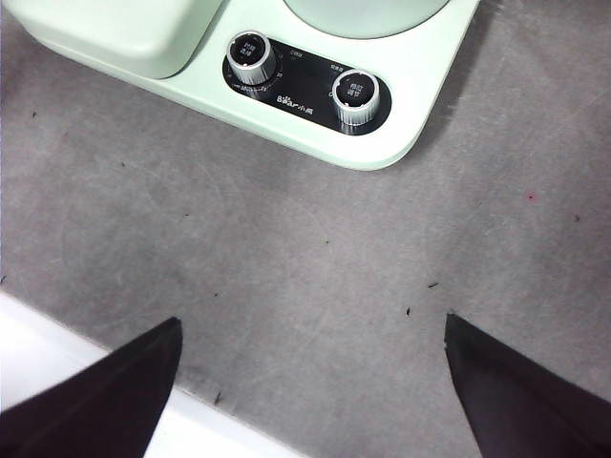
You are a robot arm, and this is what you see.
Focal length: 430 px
<question>Is the lid near 145,37 left or right of the robot hand?</question>
<answer>Left</answer>
<question>Looking at the wrist feed, should the fingers be moved up or down to point at the lid near 145,37?</question>
<answer>Up</answer>
<question>How much more forward travel do the fingers need to be level with the lid near 145,37, in metres?</question>
<answer>0.239 m</answer>
